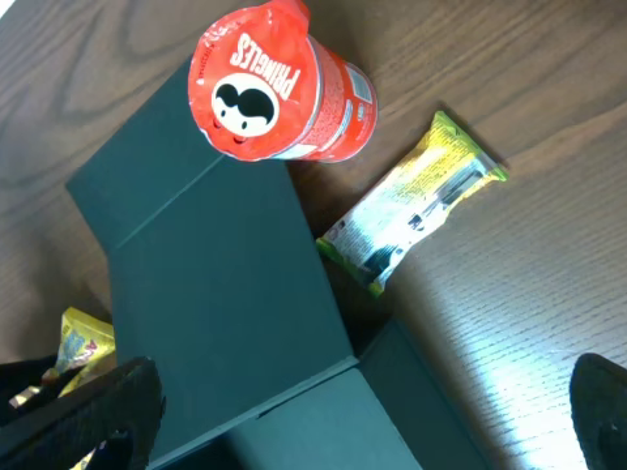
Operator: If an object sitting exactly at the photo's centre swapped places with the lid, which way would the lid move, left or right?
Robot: right
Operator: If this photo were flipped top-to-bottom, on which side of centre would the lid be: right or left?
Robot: left
